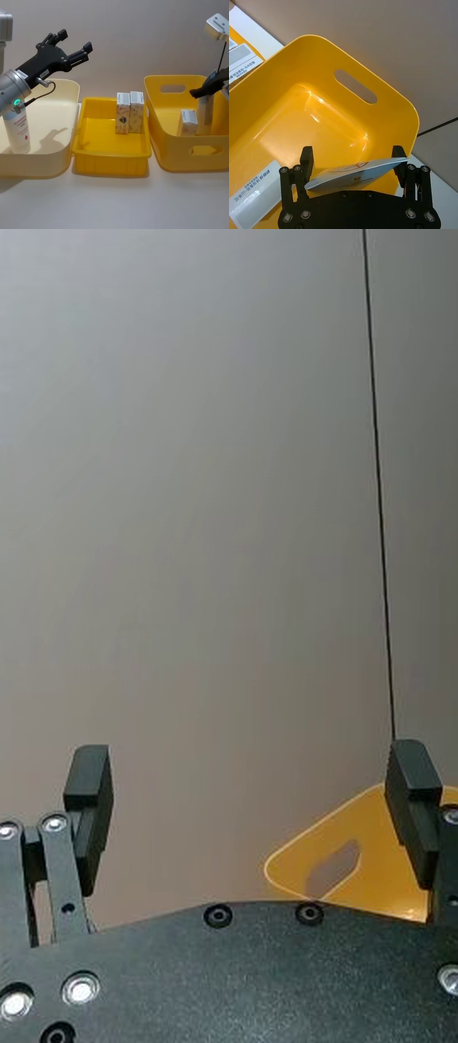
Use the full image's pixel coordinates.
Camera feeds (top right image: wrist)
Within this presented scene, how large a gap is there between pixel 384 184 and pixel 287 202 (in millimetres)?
140

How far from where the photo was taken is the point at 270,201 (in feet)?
0.587

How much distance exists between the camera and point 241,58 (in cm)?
21.9

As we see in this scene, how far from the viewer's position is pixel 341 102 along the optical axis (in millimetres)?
340

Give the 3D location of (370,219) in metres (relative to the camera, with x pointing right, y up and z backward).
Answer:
(0.015, -0.059, -0.104)

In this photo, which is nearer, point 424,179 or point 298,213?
point 298,213

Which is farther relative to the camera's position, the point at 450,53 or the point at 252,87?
the point at 252,87

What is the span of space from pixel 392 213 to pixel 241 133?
241 mm

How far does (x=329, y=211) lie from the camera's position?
0.357 ft

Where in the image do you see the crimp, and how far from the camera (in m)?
(354, 173), 0.132 m

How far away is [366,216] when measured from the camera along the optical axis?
4.13 inches

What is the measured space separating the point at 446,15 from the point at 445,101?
10.9 cm

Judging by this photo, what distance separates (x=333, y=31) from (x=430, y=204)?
0.822 ft

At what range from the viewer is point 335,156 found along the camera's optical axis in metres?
0.322

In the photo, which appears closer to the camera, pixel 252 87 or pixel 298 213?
pixel 298 213

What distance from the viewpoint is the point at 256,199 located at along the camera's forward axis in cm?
17.6

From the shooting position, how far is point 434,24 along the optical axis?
0.628 feet

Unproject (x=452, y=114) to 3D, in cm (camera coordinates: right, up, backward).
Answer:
(14.8, 0.0, -25.4)
